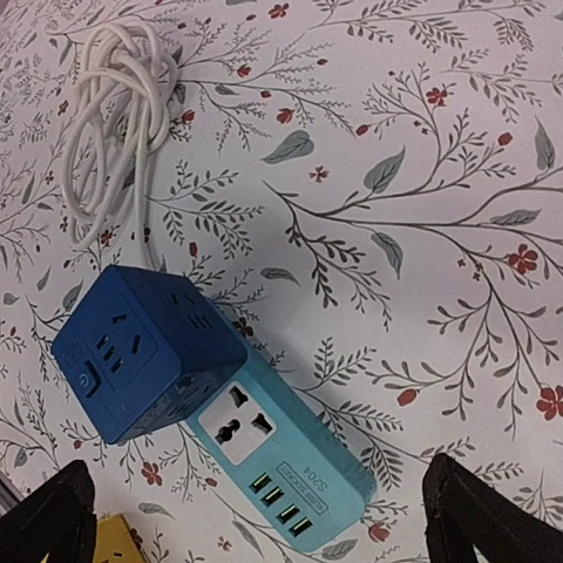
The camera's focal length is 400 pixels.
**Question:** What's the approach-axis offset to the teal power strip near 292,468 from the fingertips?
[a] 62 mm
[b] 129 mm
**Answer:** a

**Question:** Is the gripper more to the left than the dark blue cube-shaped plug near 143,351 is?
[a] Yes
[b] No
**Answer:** b

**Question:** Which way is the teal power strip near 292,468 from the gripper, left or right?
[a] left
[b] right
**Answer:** b

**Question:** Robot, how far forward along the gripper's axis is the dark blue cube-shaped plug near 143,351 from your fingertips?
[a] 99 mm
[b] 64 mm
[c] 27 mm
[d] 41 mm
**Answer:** b

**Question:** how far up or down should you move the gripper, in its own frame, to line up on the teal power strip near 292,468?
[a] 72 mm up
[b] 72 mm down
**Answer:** b

